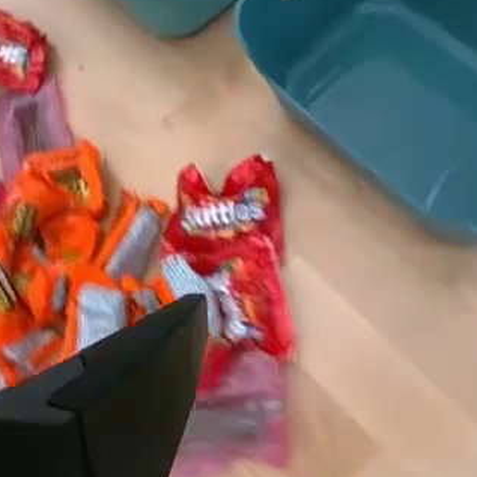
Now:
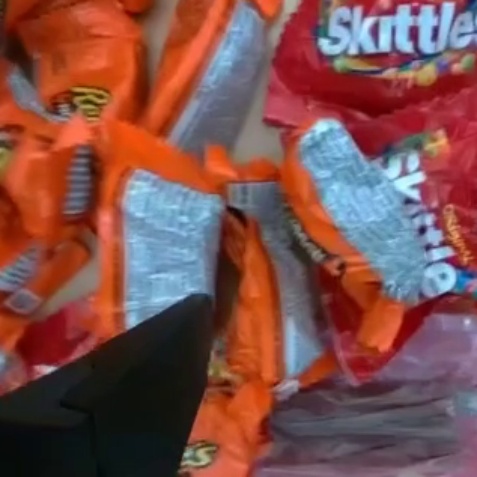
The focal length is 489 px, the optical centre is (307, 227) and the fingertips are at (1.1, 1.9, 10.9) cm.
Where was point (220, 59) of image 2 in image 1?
[132, 233]
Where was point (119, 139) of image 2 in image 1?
[80, 270]
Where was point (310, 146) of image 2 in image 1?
[167, 269]
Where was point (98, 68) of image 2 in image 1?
[75, 243]
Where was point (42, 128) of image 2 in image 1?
[46, 270]
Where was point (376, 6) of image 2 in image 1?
[201, 204]
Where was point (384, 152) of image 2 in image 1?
[213, 272]
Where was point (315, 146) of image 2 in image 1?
[170, 268]
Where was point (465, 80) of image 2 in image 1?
[249, 234]
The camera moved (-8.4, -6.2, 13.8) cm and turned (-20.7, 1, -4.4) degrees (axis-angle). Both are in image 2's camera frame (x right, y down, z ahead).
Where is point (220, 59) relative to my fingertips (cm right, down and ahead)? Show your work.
Same point in image 1: (132, 233)
Lens distortion: small
With the camera's turn undone = (132, 233) rotated by (20.7, -1, 4.4) degrees = (117, 33)
Parallax in x = 117 - 220 = -103 px
Pixels from centre = 117 - 307 = -190 px
Depth = (focal length · move right - pixels from centre · move ahead) / parallax = (489 · (-8.4) - (-190) · 13.8) / (-103) = (-4107.6 - (-2622)) / (-103) = -1485.6 / (-103) = 14.4 cm
Right of the camera = (x - centre x) · depth / focal length = (220 - 307) · 14.4 / 489 = -2.6 cm
Down from the camera = (y - centre y) · depth / focal length = (59 - 227) · 14.4 / 489 = -4.9 cm
Offset = (right, down, depth) - fingertips = (-2.6, -4.9, 14.4) - (1.1, 1.9, 10.9) = (-3.7, -6.8, 3.5) cm
Between the fingers? no
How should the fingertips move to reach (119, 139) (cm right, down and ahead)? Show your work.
Same point in image 1: (80, 270)
Lens distortion: small
With the camera's turn undone = (80, 270) rotated by (20.7, -1, 4.4) degrees = (64, 70)
Parallax in y = 70 - 139 = -69 px
Pixels from centre = 70 - 227 = -157 px
Depth = (focal length · move down - pixels from centre · move ahead) / parallax = (489 · (-6.2) - (-157) · 13.8) / (-69) = (-3031.8 - (-2166.6)) / (-69) = -865.2 / (-69) = 12.5 cm
Right of the camera = (x - centre x) · depth / focal length = (119 - 307) · 12.5 / 489 = -4.8 cm
Down from the camera = (y - centre y) · depth / focal length = (139 - 227) · 12.5 / 489 = -2.2 cm
Offset = (right, down, depth) - fingertips = (-4.8, -2.2, 12.5) - (1.1, 1.9, 10.9) = (-5.9, -4.1, 1.6) cm
Between the fingers? no
